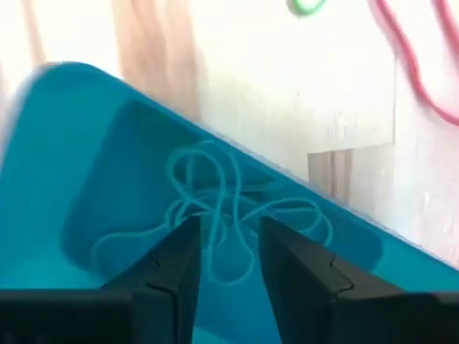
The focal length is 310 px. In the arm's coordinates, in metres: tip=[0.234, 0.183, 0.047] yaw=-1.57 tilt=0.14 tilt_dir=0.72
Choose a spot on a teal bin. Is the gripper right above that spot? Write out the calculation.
Teal bin: pixel (66, 182)
Where the gripper would land: (231, 182)
Error right in the image ≈ -0.085 m
Error up in the image ≈ 0.001 m
Image right, in the arm's axes = (cos(yaw), sin(yaw)) = (cos(-1.57), sin(-1.57)) = (0.001, -1.000)
Image up, in the arm's axes = (-sin(yaw), cos(yaw)) = (1.000, 0.001)
Move = error right × image right + error up × image up = -0.085 × (0.001, -1.000) + 0.001 × (1.000, 0.001) = (0.001, 0.085) m
Goal = tip + move = (0.234, 0.183) + (0.001, 0.085) = (0.235, 0.268) m
Distance to move = √(0.001² + 0.085²) = 0.085 m
Lined up (within 0.02 m)? 0.085 ≥ 0.02, so no
